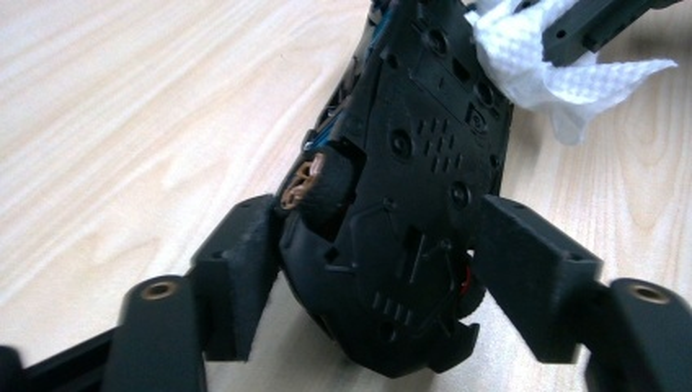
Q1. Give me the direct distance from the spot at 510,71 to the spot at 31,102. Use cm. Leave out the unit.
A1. 20.8

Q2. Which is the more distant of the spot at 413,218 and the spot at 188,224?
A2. spot at 188,224

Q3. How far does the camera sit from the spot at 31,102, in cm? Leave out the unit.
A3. 16.6

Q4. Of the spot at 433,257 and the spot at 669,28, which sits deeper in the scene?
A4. spot at 669,28

